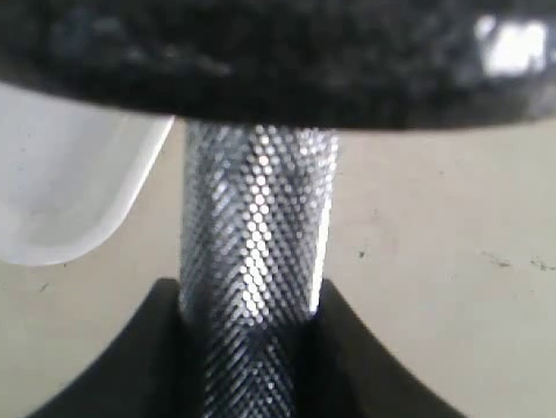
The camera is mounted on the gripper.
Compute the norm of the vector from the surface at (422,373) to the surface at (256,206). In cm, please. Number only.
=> 14.1
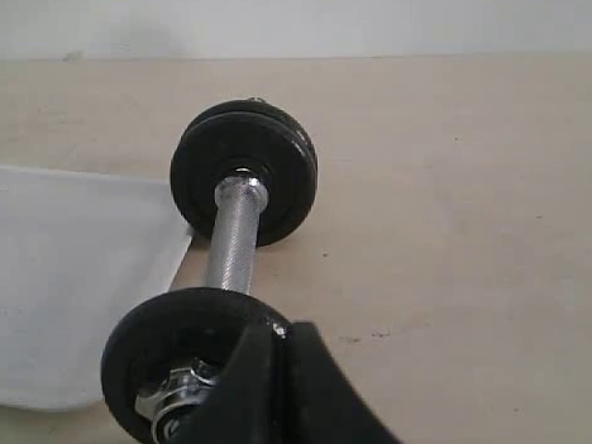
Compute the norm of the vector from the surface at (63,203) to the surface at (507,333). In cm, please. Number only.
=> 31.3
